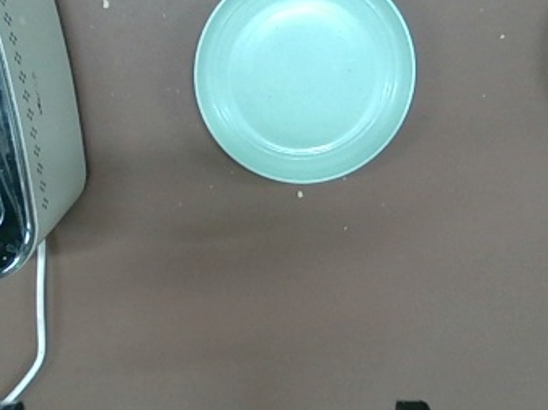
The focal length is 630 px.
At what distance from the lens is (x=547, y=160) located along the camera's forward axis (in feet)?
2.040

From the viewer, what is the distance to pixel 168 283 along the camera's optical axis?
0.637 meters

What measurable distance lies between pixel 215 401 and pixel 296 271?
17.2 centimetres

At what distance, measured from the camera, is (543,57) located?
1.935 ft

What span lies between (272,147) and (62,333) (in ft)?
0.959

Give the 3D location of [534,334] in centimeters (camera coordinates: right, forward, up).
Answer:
(27.7, 68.2, -13.8)

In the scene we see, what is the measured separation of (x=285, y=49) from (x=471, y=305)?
0.331 metres

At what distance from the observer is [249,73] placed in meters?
0.571

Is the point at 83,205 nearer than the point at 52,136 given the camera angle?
No

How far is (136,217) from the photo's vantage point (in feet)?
2.013

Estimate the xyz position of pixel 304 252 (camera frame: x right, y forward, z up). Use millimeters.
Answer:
(30, 636, -47)

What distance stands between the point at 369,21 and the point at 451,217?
214 mm

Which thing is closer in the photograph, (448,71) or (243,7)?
(243,7)

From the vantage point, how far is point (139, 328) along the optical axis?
0.650 meters

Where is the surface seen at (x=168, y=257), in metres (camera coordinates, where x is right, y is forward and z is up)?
(-0.106, 0.628, -0.052)

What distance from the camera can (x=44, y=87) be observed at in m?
0.468

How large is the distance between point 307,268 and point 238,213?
92 millimetres

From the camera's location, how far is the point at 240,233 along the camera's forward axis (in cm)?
62.6

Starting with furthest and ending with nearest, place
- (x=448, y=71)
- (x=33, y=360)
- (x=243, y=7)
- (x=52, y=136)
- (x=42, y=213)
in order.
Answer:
1. (x=33, y=360)
2. (x=448, y=71)
3. (x=243, y=7)
4. (x=52, y=136)
5. (x=42, y=213)

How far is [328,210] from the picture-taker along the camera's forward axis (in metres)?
0.625

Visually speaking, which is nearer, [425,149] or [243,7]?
[243,7]

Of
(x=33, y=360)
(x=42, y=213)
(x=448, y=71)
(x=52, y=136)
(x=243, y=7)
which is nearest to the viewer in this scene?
(x=42, y=213)

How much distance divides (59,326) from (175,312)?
121mm
